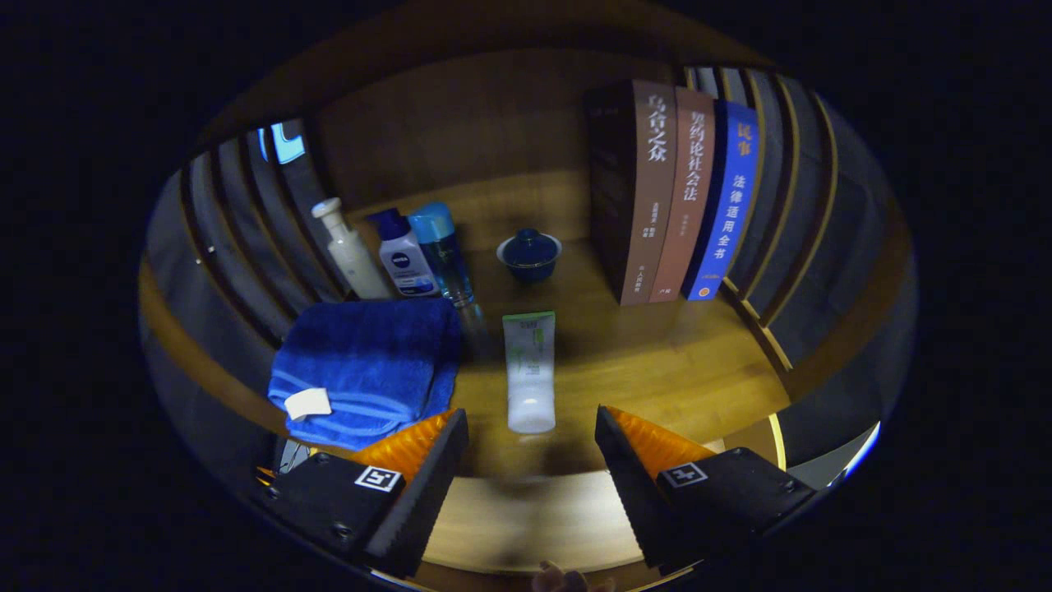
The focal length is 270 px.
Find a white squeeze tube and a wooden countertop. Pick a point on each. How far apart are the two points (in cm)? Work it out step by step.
White squeeze tube: at (530, 371), depth ~ 21.0 cm
Wooden countertop: at (673, 362), depth ~ 22.8 cm
Offset across the image ~ 13.7 cm
Depth offset = 22.8 - 21.0 = 1.8 cm
Straight-line distance = sqrt(offset across the image**2 + depth offset**2) = sqrt(13.7**2 + 1.8**2) = 13.8 cm
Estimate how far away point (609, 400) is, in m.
0.210
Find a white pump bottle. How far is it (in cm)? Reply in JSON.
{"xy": [351, 251], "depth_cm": 25.0}
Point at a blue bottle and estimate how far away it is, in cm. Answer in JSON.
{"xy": [441, 251], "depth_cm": 25.0}
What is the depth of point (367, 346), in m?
0.199
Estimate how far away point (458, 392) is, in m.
0.231
